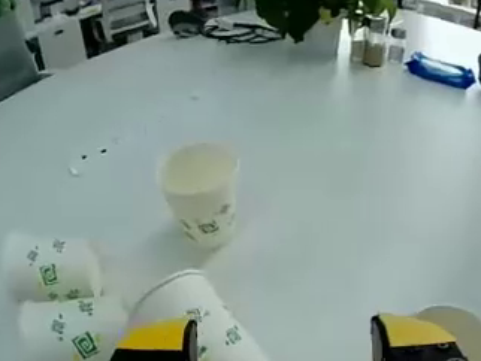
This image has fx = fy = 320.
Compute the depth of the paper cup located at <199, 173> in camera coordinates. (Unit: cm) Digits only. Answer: 27.2
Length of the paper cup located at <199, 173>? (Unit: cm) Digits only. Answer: 9.1
